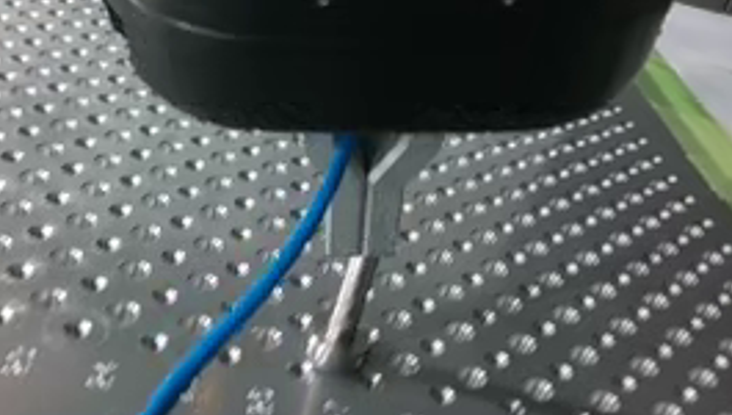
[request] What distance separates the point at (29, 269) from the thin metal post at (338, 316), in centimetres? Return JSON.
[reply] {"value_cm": 8.8}
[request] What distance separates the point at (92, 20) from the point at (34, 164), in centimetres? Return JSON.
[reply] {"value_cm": 14.5}
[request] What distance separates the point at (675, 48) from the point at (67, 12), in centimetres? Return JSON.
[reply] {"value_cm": 45.3}
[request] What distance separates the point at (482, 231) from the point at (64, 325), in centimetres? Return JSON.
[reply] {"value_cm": 16.3}
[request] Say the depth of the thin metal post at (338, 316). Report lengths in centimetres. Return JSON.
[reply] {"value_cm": 22.6}
